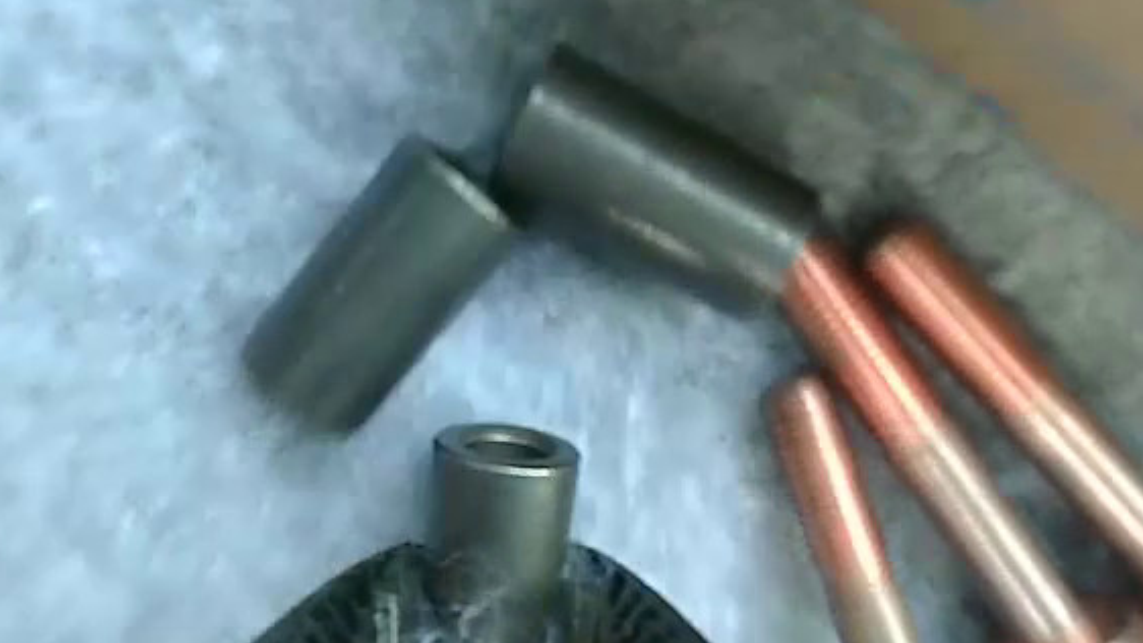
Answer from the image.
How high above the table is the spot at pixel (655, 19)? roughly 0.0 centimetres
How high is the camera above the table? roughly 11.6 centimetres
